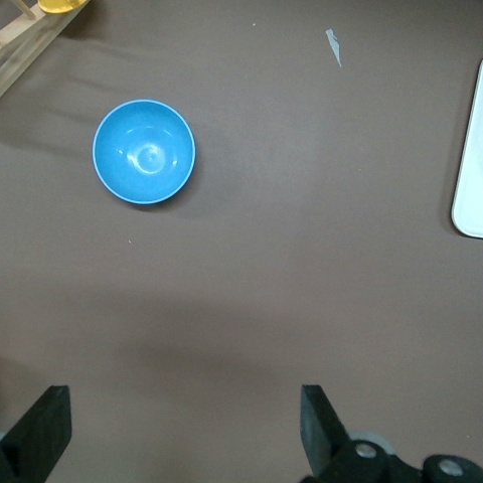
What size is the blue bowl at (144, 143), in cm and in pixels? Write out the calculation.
Physical size: about 13.5 cm
Opposite edges: (143, 100), (143, 203)
Size in pixels = 203 - 100 = 103 px
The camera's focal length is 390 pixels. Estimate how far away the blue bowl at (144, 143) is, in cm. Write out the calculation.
Depth = focal length * physical size / size in pixels = 390 * 13.5 / 103 = 51.1 cm
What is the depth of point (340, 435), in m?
0.115
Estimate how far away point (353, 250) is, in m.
0.558
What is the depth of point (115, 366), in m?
0.583
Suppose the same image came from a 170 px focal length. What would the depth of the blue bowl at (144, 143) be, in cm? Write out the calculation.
Depth = focal length * physical size / size in pixels = 170 * 13.5 / 103 = 22.3 cm
